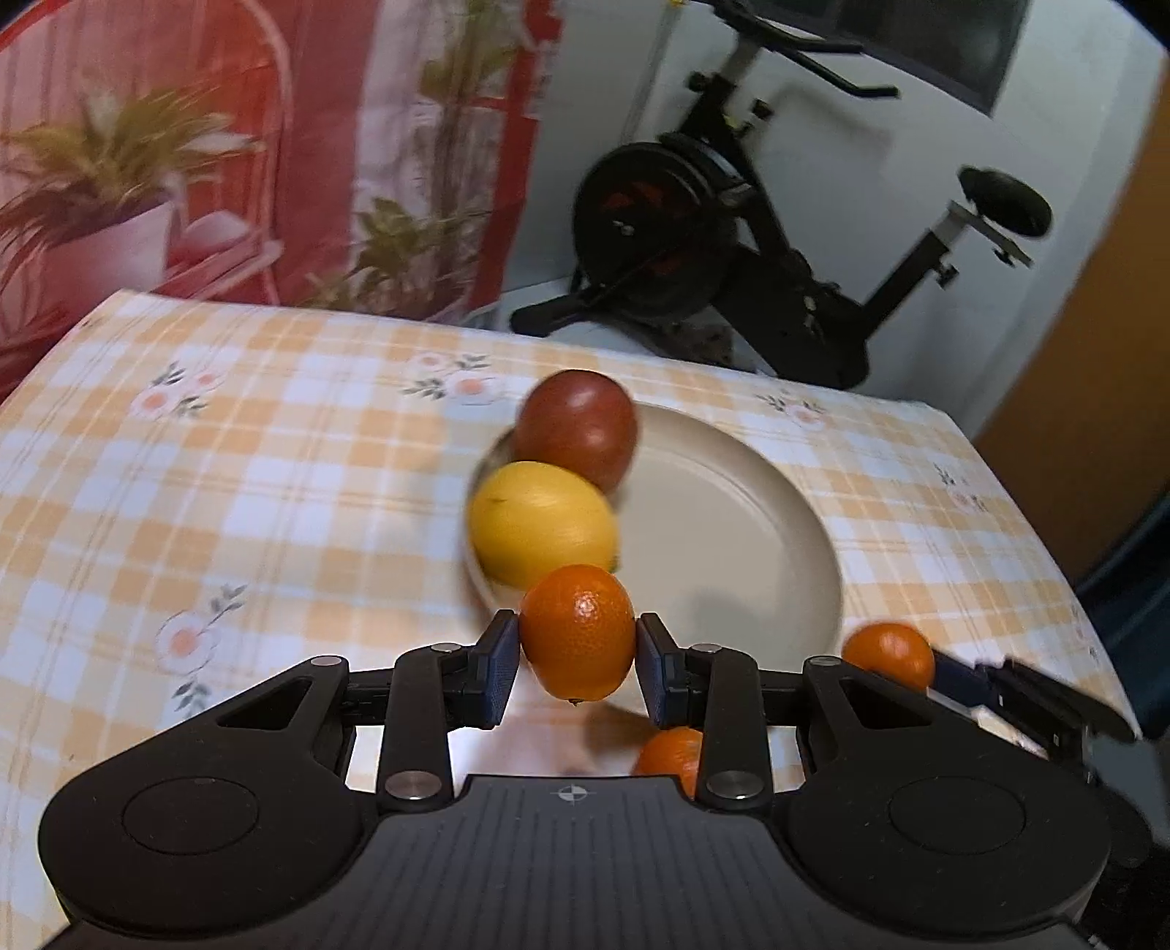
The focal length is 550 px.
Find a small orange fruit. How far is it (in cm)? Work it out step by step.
Pixel: (578, 614)
Edges: (576, 565), (576, 701)
Apparent size = 701 - 565 = 136 px
Physical size ~ 3.7 cm
Distance from the camera = focal length * physical size / apparent size = 550 * 3.7 / 136 = 15.0 cm
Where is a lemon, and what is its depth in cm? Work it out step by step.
Pixel: (538, 519)
Edges: (470, 538), (608, 505)
Apparent size = sqrt((608 - 470)**2 + (538 - 505)**2) = 142 px
Physical size ~ 5.8 cm
Distance from the camera = focal length * physical size / apparent size = 550 * 5.8 / 142 = 22.5 cm
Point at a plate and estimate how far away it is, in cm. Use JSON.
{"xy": [725, 549], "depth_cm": 28.8}
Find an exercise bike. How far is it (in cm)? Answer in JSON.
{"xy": [659, 209], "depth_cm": 115.1}
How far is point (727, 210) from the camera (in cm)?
103.9
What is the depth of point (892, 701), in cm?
7.3
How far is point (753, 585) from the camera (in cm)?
27.4
